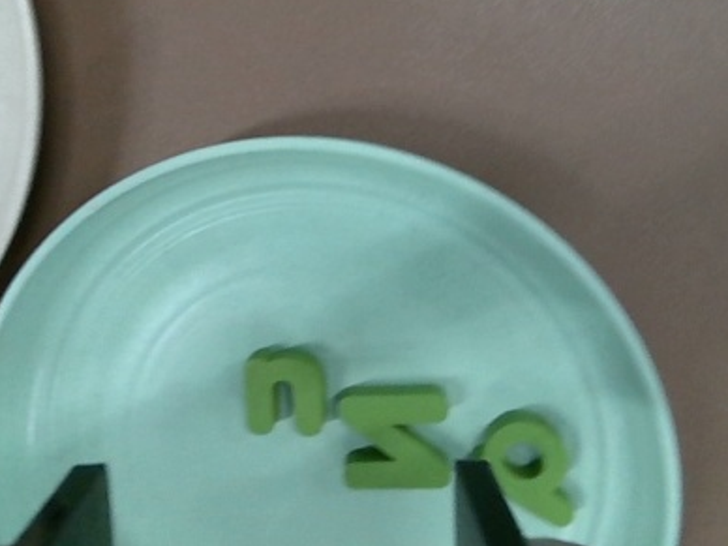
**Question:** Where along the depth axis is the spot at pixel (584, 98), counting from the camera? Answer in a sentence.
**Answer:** The estimated depth of the spot at pixel (584, 98) from the camera is 7.9 inches.

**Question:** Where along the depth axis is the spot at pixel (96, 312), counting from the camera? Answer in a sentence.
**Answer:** The estimated depth of the spot at pixel (96, 312) from the camera is 8.5 inches.

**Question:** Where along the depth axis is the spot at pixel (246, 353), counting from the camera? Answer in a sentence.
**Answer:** The estimated depth of the spot at pixel (246, 353) from the camera is 8.7 inches.

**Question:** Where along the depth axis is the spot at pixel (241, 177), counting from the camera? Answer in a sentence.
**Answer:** The estimated depth of the spot at pixel (241, 177) from the camera is 7.7 inches.

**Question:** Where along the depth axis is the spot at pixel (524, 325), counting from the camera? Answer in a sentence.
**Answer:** The estimated depth of the spot at pixel (524, 325) from the camera is 8.2 inches.

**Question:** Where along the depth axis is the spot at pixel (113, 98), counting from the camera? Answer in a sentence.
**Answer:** The estimated depth of the spot at pixel (113, 98) from the camera is 8.3 inches.

